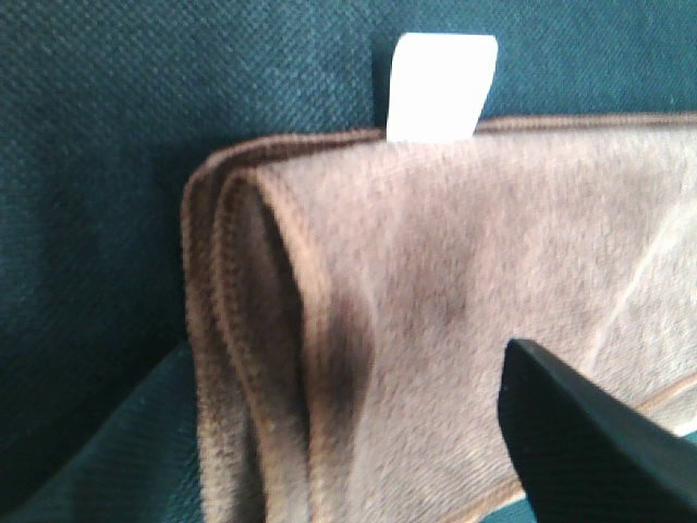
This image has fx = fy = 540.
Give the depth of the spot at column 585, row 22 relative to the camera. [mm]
182 mm.
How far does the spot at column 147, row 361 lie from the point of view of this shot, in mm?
120 mm.
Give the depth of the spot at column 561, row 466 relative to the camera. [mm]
93 mm.
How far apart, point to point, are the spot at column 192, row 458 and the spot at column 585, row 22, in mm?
178 mm.
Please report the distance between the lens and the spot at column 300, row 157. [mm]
129 mm.
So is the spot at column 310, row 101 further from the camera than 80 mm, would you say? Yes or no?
Yes.
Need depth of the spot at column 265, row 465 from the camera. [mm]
125 mm.
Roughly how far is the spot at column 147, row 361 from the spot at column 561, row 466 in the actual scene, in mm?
86 mm.
